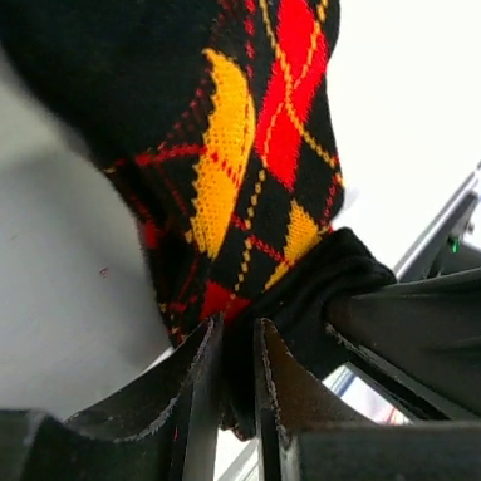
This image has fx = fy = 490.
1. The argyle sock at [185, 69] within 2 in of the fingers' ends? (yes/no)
No.
